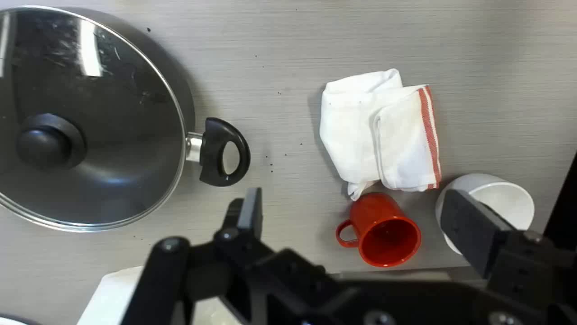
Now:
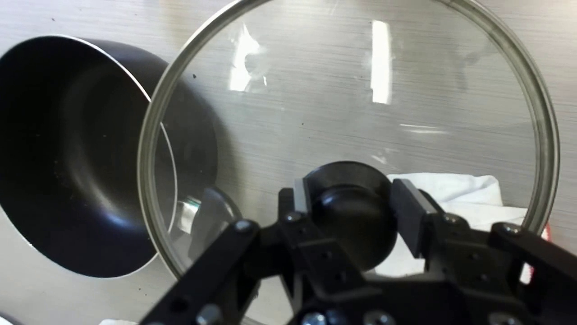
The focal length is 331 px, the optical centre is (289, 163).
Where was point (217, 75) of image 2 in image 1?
[170, 25]
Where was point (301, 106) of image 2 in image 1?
[251, 41]
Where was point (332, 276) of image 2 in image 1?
on the gripper
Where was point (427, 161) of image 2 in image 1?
[352, 68]
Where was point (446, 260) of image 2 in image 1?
on the gripper
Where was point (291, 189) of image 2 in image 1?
moved
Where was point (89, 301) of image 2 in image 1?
[80, 265]
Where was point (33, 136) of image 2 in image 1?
out of view
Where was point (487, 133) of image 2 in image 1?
[388, 39]
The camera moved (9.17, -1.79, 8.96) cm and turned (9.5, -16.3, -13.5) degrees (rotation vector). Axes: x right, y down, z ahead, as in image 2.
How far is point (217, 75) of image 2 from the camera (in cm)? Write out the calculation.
In image 1: (170, 25)
Lens distortion: small
Without the rotation = (170, 25) rotated by (-9.5, 16.3, 13.5) degrees = (297, 79)
Parallax in x = 297 − 217 = 80 px
Pixels from centre = 297 − 289 = 8 px
Depth = (focal length × move right − pixels from centre × move ahead) / parallax = (331 × 9.17 − 8 × 8.96) / 80 = (3035.27 − 71.68) / 80 = 2963.59 / 80 = 37.0 cm
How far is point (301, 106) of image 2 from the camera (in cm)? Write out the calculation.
In image 1: (251, 41)
Lens distortion: small
Without the rotation = (251, 41) rotated by (-9.5, 16.3, 13.5) degrees = (367, 104)
Parallax in x = 367 − 301 = 66 px
Pixels from centre = 367 − 289 = 78 px
Depth = (focal length × move right − pixels from centre × move ahead) / parallax = (331 × 9.17 − 78 × 8.96) / 66 = (3035.27 − 698.88) / 66 = 2336.39 / 66 = 35.4 cm
